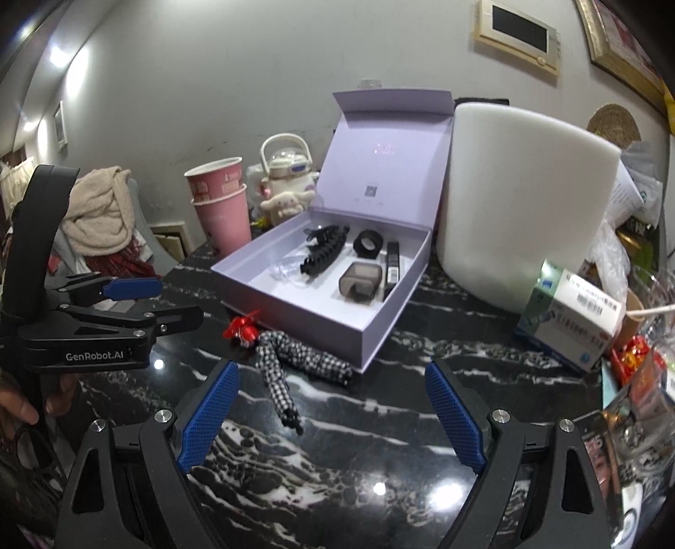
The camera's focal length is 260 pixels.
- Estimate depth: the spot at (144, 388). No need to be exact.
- I'd say 227 millimeters.
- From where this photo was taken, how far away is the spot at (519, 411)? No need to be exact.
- It's 180 millimeters away.
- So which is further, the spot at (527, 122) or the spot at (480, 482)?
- It would be the spot at (527, 122).
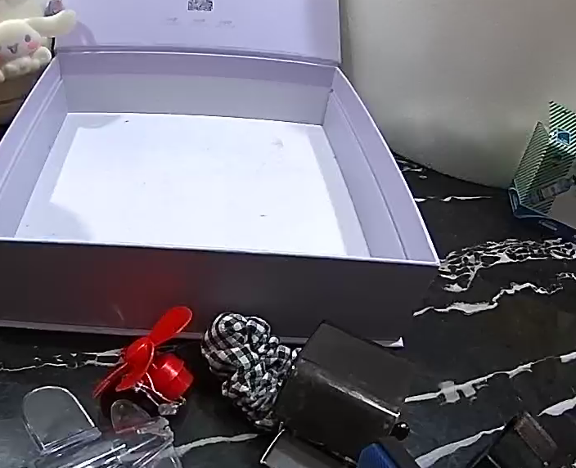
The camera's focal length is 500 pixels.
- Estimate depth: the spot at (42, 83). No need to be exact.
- I'd say 307 millimeters.
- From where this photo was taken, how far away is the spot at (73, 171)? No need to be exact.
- It's 315 millimeters away.
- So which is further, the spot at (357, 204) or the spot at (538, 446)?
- It would be the spot at (357, 204).
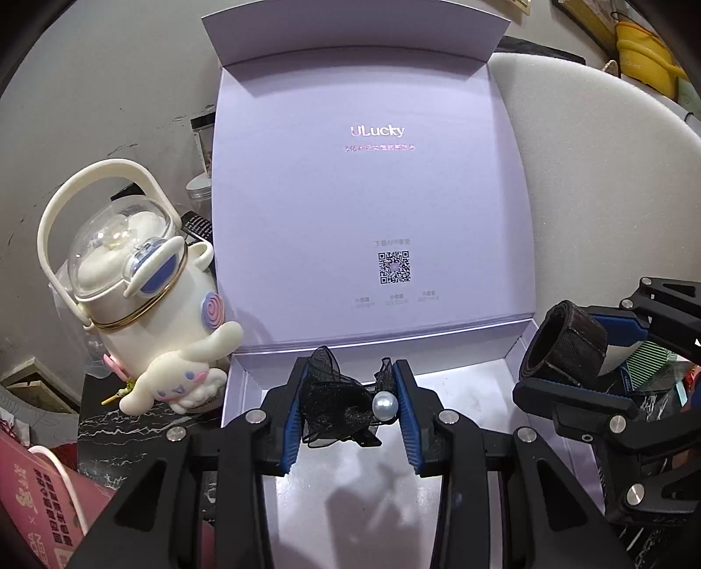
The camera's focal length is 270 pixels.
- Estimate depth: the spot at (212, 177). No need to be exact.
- I'd say 148 millimeters.
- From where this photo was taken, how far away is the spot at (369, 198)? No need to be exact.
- It's 154 millimeters away.
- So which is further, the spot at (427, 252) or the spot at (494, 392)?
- It would be the spot at (494, 392).
